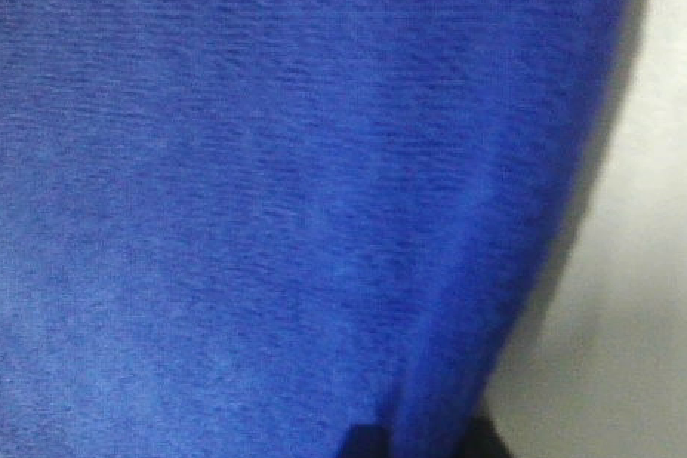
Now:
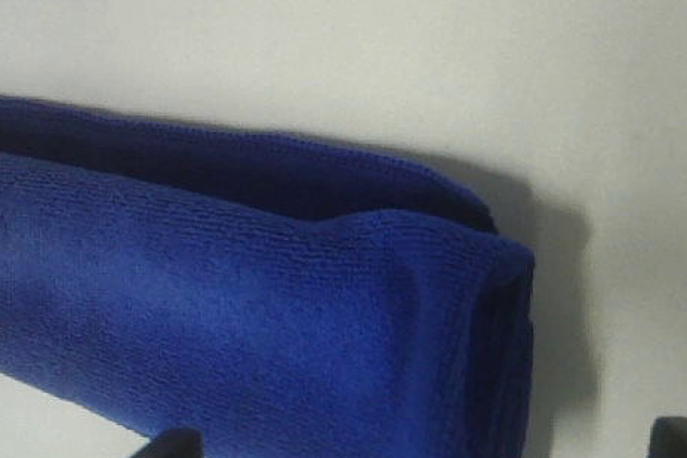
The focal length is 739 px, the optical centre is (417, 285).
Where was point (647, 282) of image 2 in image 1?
out of view
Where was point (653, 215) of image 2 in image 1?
out of view
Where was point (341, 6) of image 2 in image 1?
out of view
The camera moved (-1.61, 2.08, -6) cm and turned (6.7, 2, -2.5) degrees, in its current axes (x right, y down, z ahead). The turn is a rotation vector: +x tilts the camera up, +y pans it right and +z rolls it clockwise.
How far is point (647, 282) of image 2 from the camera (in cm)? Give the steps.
In image 1: out of view, so can't triangulate
Depth by eye ≈ 15.6 cm
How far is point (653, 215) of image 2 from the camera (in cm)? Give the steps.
In image 1: out of view, so can't triangulate
Depth by eye ≈ 15.2 cm
